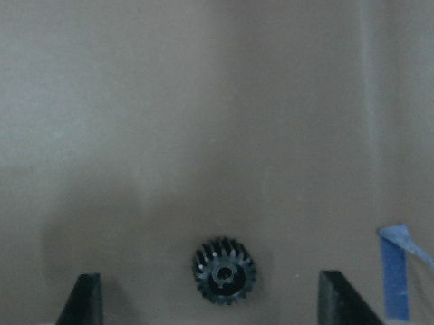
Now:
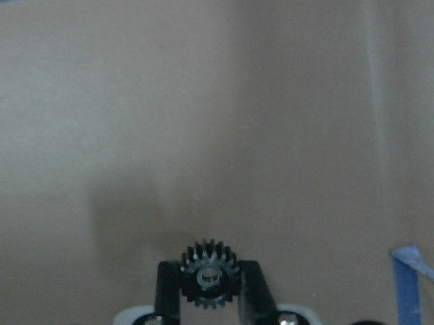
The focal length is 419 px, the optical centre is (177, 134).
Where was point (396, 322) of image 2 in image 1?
[382, 303]
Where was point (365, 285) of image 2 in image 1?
[351, 265]
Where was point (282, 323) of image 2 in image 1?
on the gripper
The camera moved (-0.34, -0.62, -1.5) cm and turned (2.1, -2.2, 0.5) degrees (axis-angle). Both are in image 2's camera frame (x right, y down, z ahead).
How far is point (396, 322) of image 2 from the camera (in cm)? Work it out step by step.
Same point in image 1: (382, 303)
Lens distortion: small
With the camera's turn undone = (382, 303) rotated by (-2.1, 2.2, -0.5) degrees = (407, 323)
Parallax in x = 407 - 396 = 11 px
Pixels from centre = 407 - 177 = 230 px
Depth = (focal length · move right - pixels from centre · move ahead) / parallax = (419 · (-0.34) - 230 · (-1.5)) / 11 = (-142.46 - (-345)) / 11 = 202.54 / 11 = 18.4 cm
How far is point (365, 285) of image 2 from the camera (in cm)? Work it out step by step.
Same point in image 1: (351, 265)
Lens distortion: small
With the camera's turn undone = (351, 265) rotated by (-2.1, 2.2, -0.5) degrees = (374, 283)
Parallax in x = 374 - 365 = 9 px, too small to triangulate
Depth ≈ 18.1 cm
